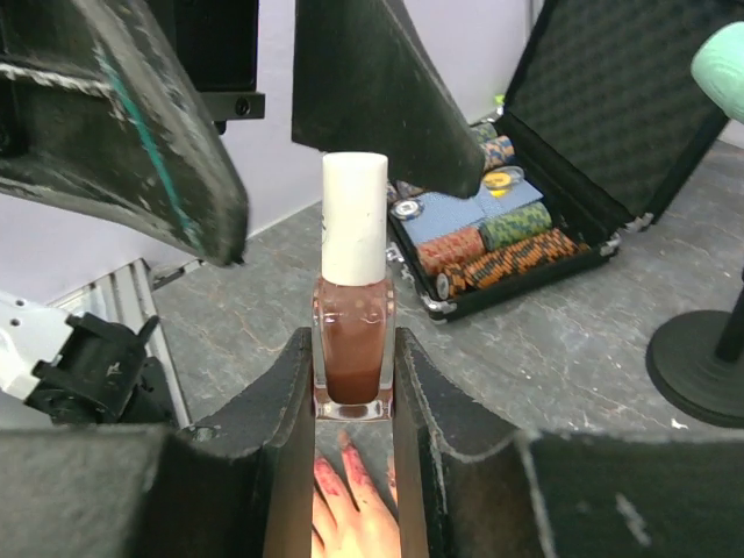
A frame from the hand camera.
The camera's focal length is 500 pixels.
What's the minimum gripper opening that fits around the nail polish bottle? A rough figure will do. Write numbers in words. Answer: two centimetres
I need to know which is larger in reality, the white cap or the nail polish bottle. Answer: the nail polish bottle
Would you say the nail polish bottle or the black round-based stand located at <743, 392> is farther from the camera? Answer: the black round-based stand
